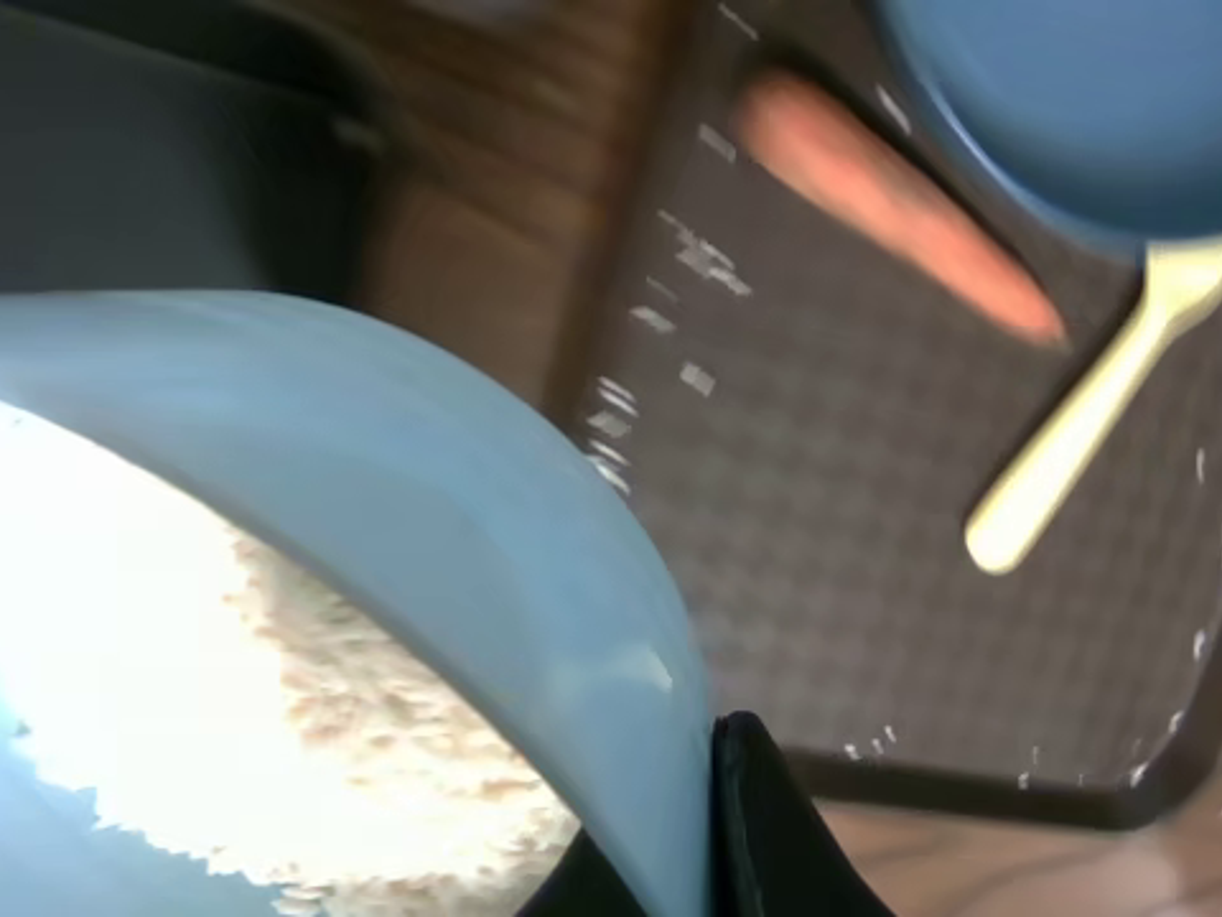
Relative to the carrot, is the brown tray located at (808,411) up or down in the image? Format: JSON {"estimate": "down"}
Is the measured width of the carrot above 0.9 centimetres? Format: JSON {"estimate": true}
